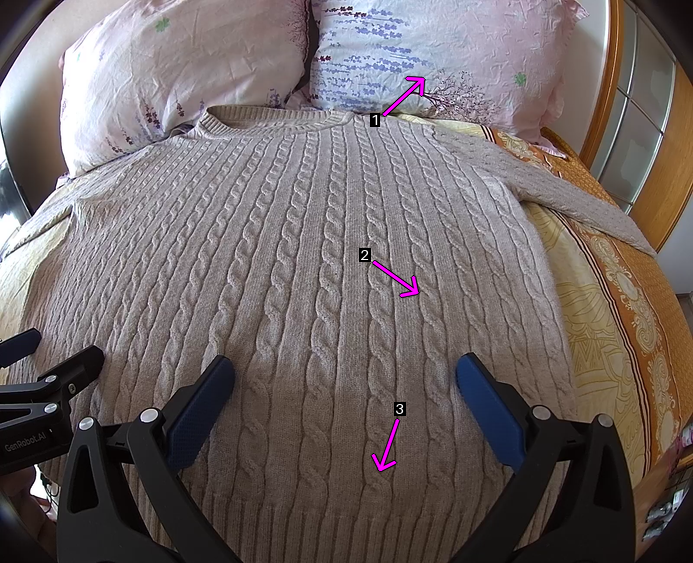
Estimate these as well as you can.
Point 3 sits 8.0 centimetres from the camera.
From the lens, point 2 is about 12.8 centimetres away.
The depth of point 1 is 26.7 centimetres.
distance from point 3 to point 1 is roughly 39.4 centimetres
